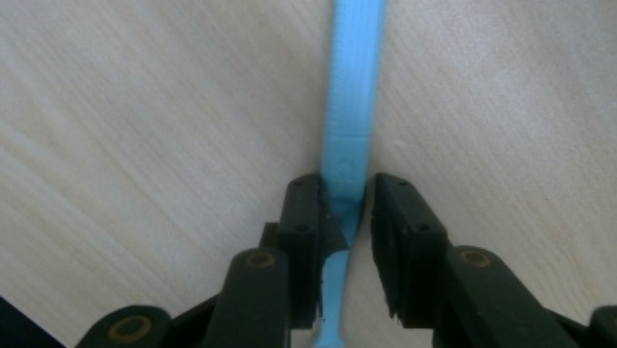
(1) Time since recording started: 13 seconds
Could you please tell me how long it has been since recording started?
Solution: It has been 13 seconds since recording started.
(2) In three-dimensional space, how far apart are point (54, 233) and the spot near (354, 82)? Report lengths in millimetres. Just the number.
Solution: 111
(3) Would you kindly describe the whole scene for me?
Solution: A light blue object lies on a pale surface with a wood grain pattern. Two black gripper fingers reach in from the bottom, one on either side of it. A dark area is also visible in the bottom left corner.
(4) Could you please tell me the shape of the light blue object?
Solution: Long, narrow and nearly straight
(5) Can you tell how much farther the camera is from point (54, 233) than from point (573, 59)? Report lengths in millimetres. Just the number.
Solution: 28
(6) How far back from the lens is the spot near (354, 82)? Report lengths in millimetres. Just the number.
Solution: 82
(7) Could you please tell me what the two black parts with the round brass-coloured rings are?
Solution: They are the fingers of a gripper.
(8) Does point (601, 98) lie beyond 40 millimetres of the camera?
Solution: yes
